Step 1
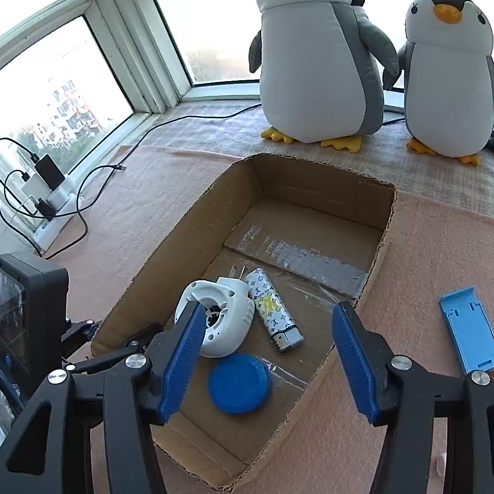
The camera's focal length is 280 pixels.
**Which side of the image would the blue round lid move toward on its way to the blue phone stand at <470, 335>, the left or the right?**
right

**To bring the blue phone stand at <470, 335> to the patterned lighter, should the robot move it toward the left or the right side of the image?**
left

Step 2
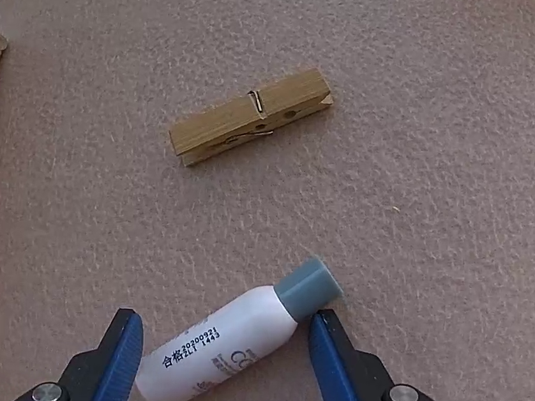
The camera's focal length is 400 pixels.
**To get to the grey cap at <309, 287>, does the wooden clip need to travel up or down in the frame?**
down

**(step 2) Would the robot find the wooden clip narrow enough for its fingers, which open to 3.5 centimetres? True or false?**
true

